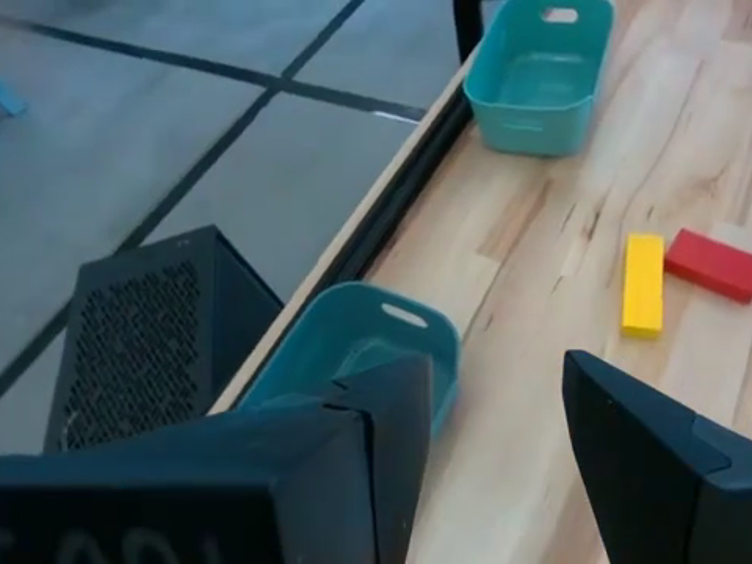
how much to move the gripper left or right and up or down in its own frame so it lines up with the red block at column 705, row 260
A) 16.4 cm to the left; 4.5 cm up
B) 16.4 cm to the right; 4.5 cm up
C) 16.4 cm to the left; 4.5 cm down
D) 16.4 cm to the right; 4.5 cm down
D
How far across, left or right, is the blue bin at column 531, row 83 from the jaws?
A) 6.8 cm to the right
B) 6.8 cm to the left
A
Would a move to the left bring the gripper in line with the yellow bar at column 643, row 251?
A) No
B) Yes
A
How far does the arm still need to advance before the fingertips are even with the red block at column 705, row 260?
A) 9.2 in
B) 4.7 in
A
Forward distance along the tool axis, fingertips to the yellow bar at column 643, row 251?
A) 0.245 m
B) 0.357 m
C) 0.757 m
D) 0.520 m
A
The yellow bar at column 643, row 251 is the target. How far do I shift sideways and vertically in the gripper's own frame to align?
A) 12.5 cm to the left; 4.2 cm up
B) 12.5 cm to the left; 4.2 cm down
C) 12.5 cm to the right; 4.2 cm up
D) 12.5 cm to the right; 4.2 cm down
D
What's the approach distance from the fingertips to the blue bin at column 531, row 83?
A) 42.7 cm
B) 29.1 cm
A
